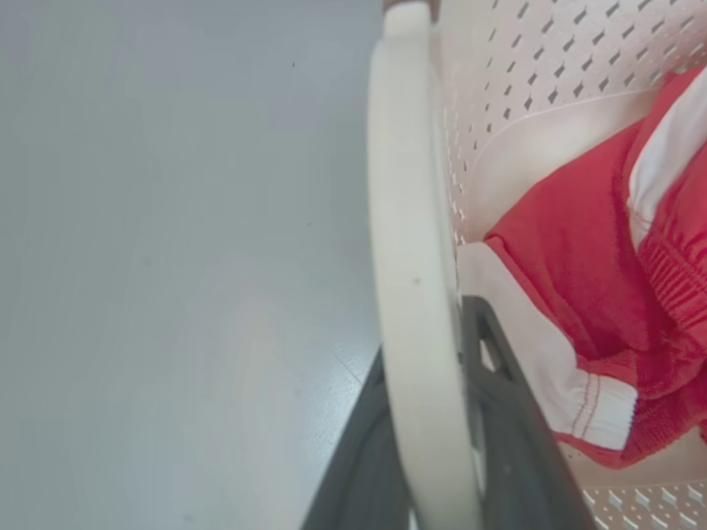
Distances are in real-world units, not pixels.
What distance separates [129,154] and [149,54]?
0.161ft

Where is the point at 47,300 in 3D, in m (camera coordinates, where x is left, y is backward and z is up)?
(0.142, -0.253, -0.016)

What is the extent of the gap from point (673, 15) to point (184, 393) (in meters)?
0.262

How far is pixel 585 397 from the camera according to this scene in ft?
0.486

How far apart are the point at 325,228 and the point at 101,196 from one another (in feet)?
0.347

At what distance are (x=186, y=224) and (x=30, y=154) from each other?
8.1 cm

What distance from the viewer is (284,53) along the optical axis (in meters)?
0.238

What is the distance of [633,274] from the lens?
169 millimetres

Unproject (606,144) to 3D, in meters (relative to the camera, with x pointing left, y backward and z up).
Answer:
(-0.103, -0.181, 0.050)

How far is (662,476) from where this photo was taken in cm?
18.6

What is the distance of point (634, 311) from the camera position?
17.1 cm

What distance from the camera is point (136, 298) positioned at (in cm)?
24.8

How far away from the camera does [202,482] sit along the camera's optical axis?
0.244 meters

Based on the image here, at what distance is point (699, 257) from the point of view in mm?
136

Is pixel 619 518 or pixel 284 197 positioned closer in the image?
pixel 619 518

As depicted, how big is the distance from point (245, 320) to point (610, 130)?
19.0 centimetres

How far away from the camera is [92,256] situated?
9.85 inches

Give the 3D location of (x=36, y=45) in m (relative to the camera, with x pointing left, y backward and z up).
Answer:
(0.151, -0.252, 0.106)

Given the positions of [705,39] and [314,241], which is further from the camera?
[314,241]

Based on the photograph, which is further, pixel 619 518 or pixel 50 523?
pixel 50 523

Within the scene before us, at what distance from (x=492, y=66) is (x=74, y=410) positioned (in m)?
0.241
